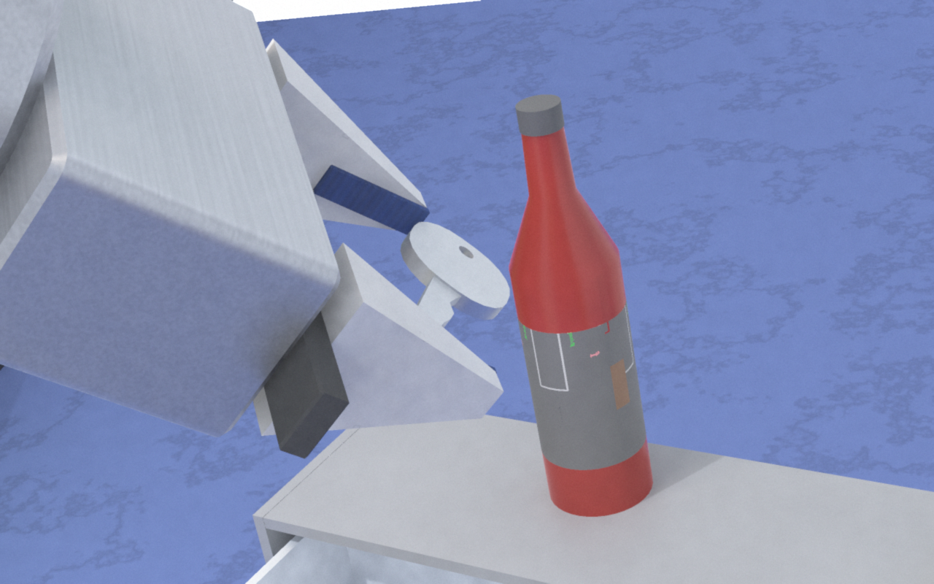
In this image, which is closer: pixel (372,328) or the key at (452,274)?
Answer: Pixel (372,328).
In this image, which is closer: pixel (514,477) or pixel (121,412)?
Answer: Pixel (514,477).
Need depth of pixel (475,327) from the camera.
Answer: 2.72m.
